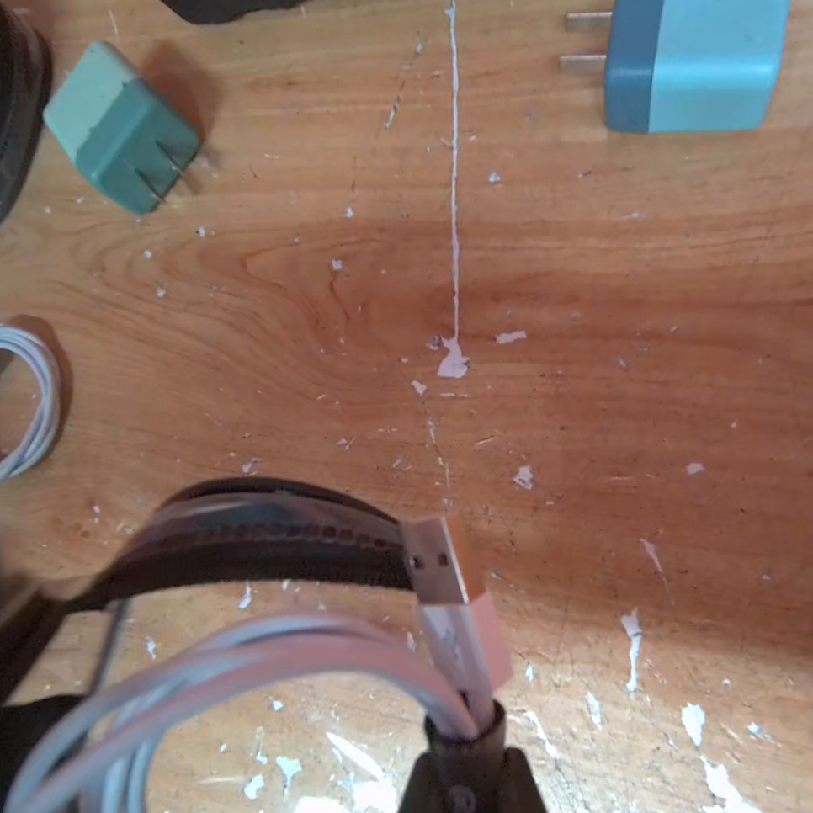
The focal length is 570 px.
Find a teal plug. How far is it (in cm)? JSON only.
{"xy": [119, 130], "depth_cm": 20.8}
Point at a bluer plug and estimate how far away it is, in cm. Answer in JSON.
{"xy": [697, 53], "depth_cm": 15.1}
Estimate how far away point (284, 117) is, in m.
0.22
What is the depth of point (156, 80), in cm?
24.1
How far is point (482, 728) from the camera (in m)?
0.09
